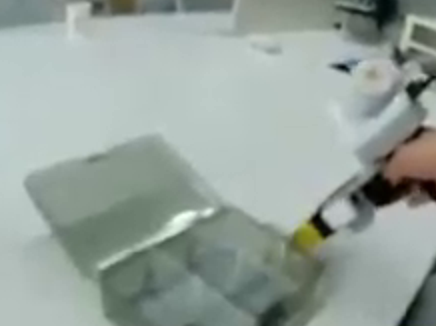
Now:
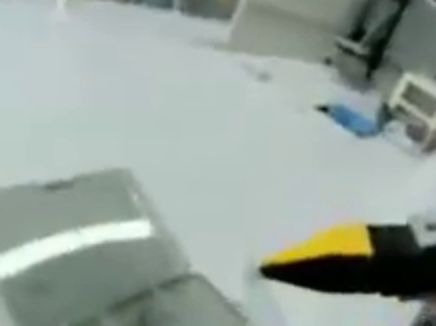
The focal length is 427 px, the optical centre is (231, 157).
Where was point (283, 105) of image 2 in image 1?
[296, 69]
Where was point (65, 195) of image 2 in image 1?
[105, 163]
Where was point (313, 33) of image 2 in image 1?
[314, 1]
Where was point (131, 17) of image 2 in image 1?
[139, 26]
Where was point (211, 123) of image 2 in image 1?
[231, 97]
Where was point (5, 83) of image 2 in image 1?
[37, 101]
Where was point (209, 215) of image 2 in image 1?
[240, 169]
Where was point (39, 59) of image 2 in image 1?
[63, 76]
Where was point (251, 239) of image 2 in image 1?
[282, 181]
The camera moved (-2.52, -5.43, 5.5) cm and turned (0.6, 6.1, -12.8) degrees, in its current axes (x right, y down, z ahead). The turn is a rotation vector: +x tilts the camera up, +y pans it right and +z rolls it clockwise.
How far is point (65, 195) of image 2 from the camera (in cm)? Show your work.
In image 1: (105, 163)
Lens distortion: too large to triangulate
Estimated depth ≈ 34.0 cm
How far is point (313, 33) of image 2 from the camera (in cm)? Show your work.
In image 1: (314, 1)
Lens distortion: too large to triangulate
Estimated depth ≈ 163.2 cm
